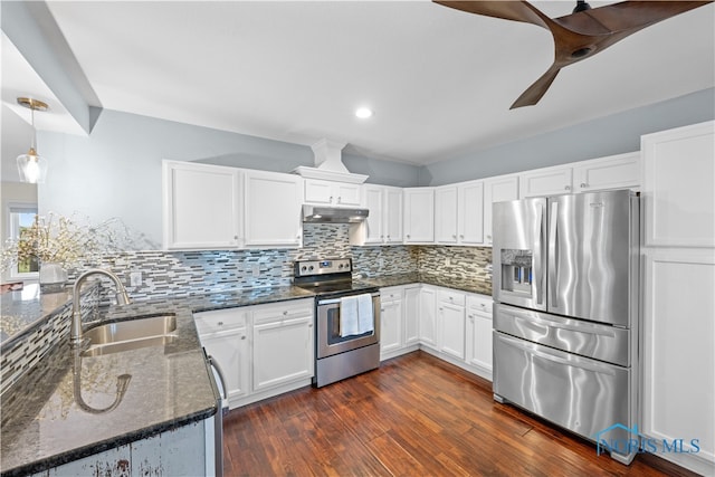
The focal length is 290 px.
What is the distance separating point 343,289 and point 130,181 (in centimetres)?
216

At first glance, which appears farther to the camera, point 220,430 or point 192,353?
point 192,353

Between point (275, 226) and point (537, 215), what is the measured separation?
234cm

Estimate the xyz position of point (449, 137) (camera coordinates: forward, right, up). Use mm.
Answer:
(3266, 1024, 1117)

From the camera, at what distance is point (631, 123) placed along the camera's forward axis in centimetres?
254

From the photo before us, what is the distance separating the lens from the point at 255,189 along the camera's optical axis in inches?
111

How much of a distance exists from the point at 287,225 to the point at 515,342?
7.73 feet

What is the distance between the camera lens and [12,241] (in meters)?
1.97

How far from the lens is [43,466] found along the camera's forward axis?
29.5 inches

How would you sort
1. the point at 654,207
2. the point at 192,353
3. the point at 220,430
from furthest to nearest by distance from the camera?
1. the point at 654,207
2. the point at 192,353
3. the point at 220,430

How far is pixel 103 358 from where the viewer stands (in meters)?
1.41

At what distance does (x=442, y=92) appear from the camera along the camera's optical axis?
7.18 feet

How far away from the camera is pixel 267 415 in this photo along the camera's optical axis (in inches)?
97.4

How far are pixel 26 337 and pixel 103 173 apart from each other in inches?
69.2

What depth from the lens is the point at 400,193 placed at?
3.93 m

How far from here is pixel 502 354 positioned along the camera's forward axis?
103 inches

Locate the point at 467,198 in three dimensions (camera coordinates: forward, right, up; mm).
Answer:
(3436, 1287, 470)

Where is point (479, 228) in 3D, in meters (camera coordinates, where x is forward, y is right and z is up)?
(3.30, 1.37, 0.11)

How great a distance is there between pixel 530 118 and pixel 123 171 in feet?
12.0

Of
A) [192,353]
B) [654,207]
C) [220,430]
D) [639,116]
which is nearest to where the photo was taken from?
[220,430]

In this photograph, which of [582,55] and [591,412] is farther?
[591,412]

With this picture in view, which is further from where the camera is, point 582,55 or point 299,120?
point 299,120

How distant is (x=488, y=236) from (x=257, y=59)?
2699mm
